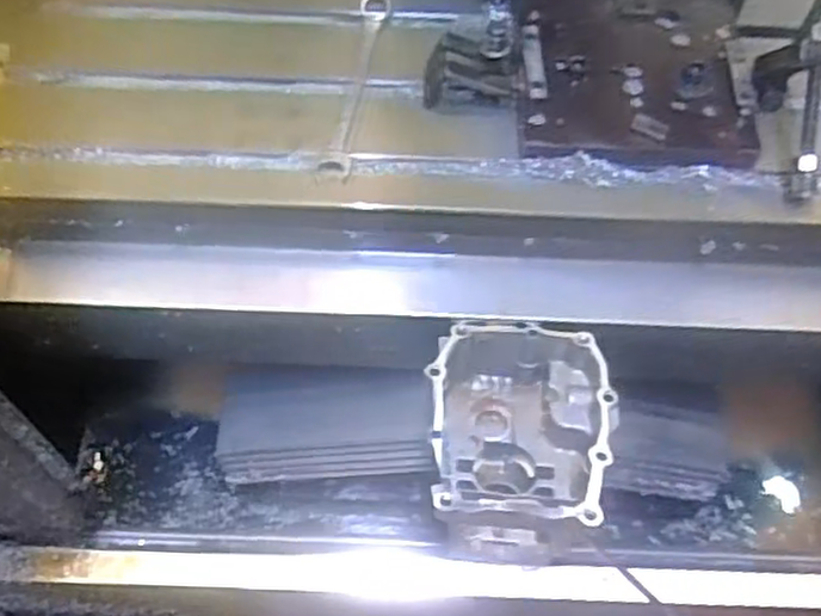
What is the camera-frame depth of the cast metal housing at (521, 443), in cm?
88.7
